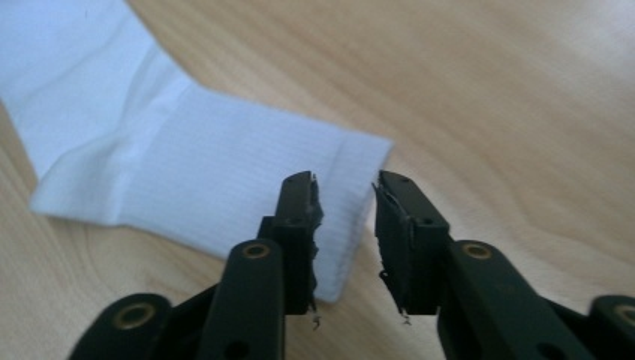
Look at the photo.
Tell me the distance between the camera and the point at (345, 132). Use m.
I'd estimate 0.148 m.
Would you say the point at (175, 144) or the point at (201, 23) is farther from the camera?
Probably the point at (201, 23).
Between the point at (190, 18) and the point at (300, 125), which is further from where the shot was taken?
The point at (190, 18), by depth.
